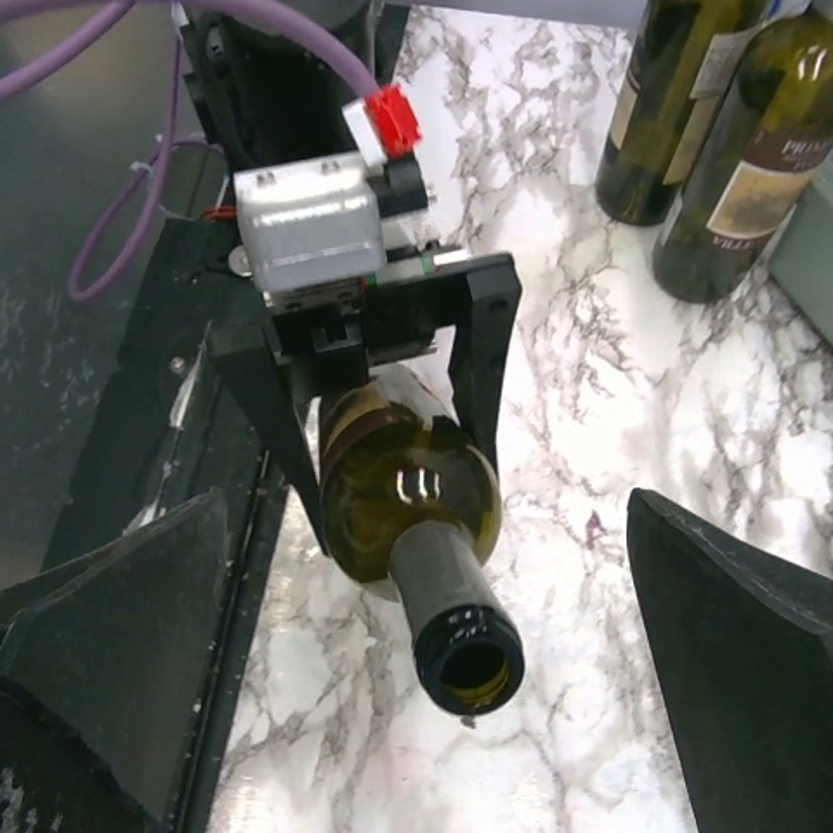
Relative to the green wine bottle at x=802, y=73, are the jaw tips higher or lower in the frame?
Lower

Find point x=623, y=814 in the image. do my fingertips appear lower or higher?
Higher

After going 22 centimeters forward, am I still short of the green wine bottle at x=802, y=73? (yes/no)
Yes

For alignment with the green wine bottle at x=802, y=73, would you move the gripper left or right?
Right

